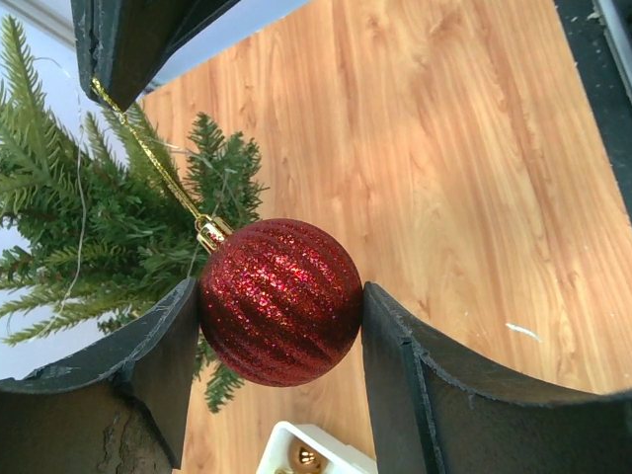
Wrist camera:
**Compare the depth of the spot at pixel [542, 217] and the spot at pixel [150, 337]; which is closer to the camera?**
That's the spot at pixel [150, 337].

**How far away from the viewer does the spot at pixel [74, 372] sit?**
It's 0.069 metres away.

**For this image, determine the depth of the spot at pixel [391, 167].**
I'd estimate 0.550 metres.

**I want the depth gap: how far behind the spot at pixel [99, 159] is the spot at pixel [517, 360]?**
That's about 0.189 metres.

